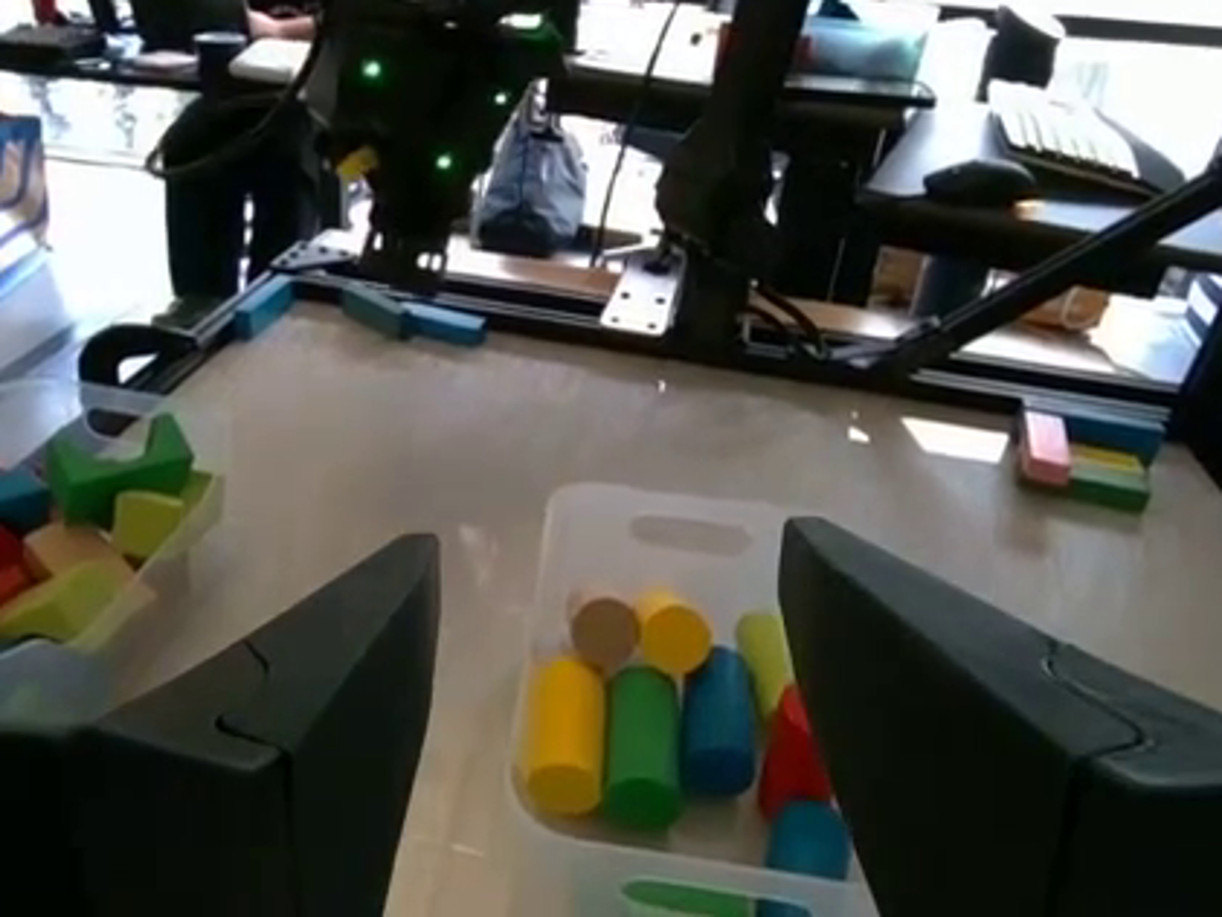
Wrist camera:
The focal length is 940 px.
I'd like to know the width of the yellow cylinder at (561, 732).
3.1 cm
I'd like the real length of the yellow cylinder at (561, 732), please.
6.3 cm
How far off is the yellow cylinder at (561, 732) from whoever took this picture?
37.4 cm
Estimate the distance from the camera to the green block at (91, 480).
42.8 cm
